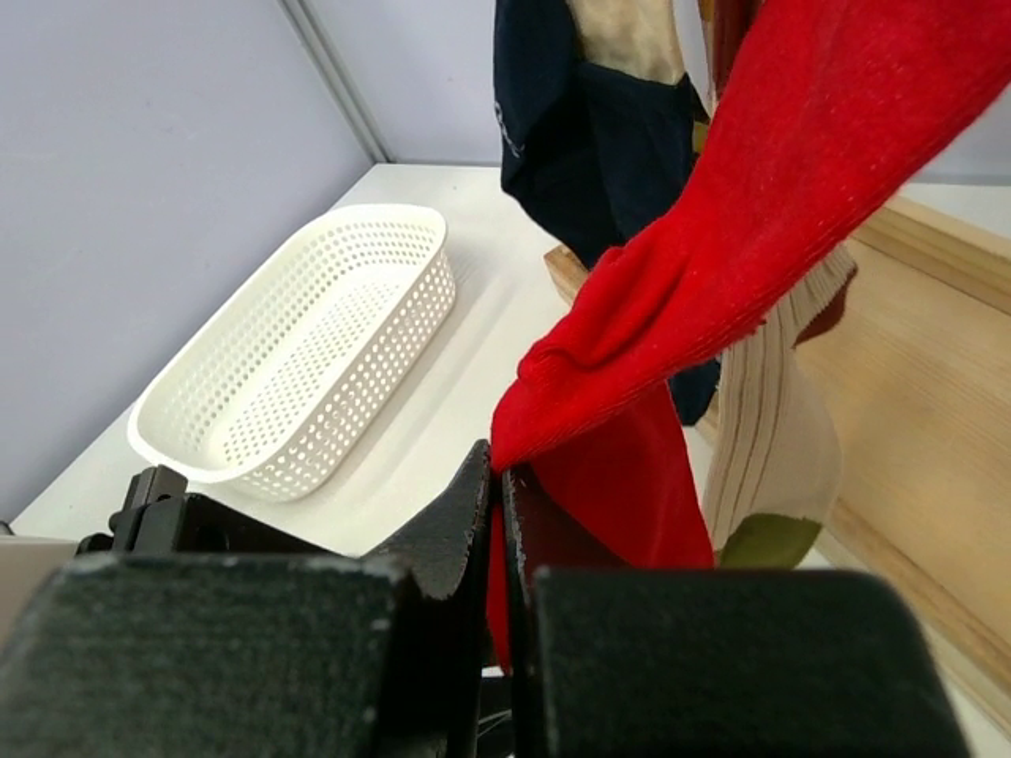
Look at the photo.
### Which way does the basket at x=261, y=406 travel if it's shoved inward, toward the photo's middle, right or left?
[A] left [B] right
B

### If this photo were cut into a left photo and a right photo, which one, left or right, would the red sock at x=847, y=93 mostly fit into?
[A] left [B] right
B

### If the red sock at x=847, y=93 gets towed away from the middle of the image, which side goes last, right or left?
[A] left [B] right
A

